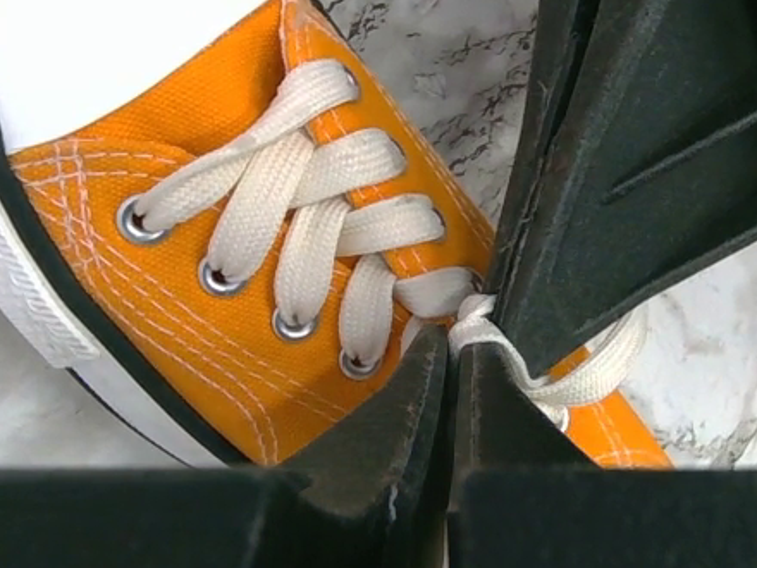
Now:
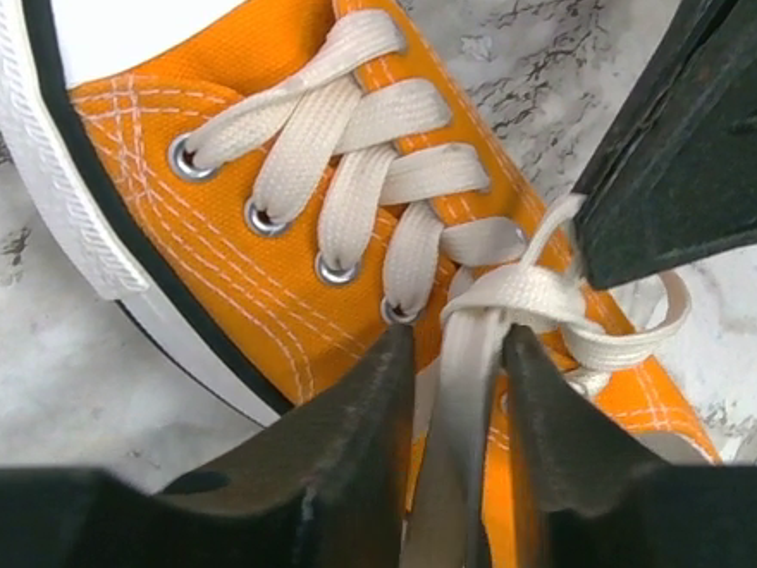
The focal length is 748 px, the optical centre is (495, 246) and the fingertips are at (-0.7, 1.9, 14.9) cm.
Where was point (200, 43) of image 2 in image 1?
[147, 102]
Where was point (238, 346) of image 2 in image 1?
[195, 409]
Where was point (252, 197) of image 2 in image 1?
[206, 257]
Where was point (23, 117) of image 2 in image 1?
out of view
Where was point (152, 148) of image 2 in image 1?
[99, 213]
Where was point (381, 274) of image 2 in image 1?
[337, 327]
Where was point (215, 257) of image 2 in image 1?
[169, 321]
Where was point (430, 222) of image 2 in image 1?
[383, 274]
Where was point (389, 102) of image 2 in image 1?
[342, 154]
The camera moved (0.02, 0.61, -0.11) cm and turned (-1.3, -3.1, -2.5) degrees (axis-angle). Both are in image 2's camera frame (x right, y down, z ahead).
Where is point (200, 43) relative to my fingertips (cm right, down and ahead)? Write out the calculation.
Same point in image 1: (147, 102)
Lens distortion: small
Without the rotation = (147, 102) rotated by (1.3, 3.1, 2.5) degrees = (200, 74)
Parallax in y = 74 - 43 = 31 px
Pixels from centre = 74 - 246 = -172 px
Depth = (focal length × move down - pixels from centre × move ahead) / parallax = (748 × 0.61 - (-172) × (-0.11)) / 31 = (456.28 - 18.92) / 31 = 437.36 / 31 = 14.1 cm
Right of the camera = (x - centre x) × depth / focal length = (200 - 495) × 14.1 / 748 = -5.6 cm
Down from the camera = (y - centre y) × depth / focal length = (43 - 246) × 14.1 / 748 = -3.8 cm
Offset = (right, down, depth) - fingertips = (-5.6, -3.8, 14.1) - (-0.7, 1.9, 14.9) = (-4.9, -5.7, -0.8) cm
Is that point where the fingertips would close? no
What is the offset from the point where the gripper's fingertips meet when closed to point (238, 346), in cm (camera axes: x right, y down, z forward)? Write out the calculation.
Same point in image 1: (195, 409)
Lens distortion: small
Without the rotation = (195, 409) rotated by (1.3, 3.1, 2.5) degrees = (236, 376)
Parallax in y = 376 - 346 = 30 px
Pixels from centre = 376 - 246 = 130 px
Depth = (focal length × move down - pixels from centre × move ahead) / parallax = (748 × 0.61 - 130 × (-0.11)) / 30 = (456.28 - (-14.3)) / 30 = 470.58 / 30 = 15.7 cm
Right of the camera = (x - centre x) × depth / focal length = (238 - 495) × 15.7 / 748 = -5.4 cm
Down from the camera = (y - centre y) × depth / focal length = (346 - 246) × 15.7 / 748 = 2.1 cm
Offset = (right, down, depth) - fingertips = (-5.4, 2.1, 15.7) - (-0.7, 1.9, 14.9) = (-4.7, 0.2, 0.8) cm
Is that point where the fingertips would close? maybe
